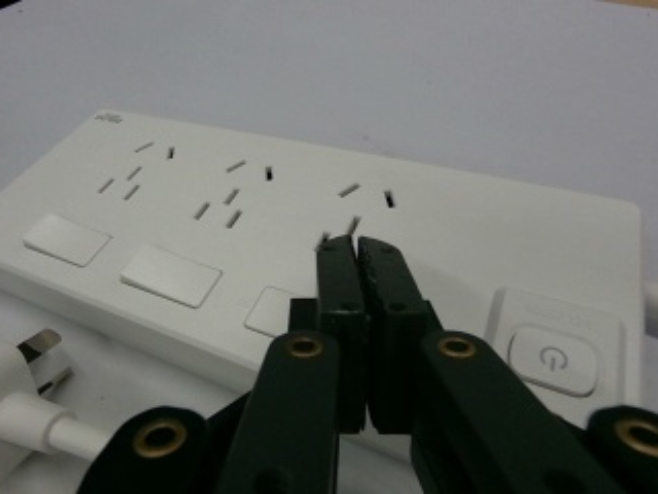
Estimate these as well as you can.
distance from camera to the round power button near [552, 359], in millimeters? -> about 100mm
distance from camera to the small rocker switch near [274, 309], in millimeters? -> about 118mm
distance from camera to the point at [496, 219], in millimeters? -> about 131mm
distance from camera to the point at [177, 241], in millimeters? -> about 138mm
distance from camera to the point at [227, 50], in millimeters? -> about 276mm
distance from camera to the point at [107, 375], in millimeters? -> about 138mm
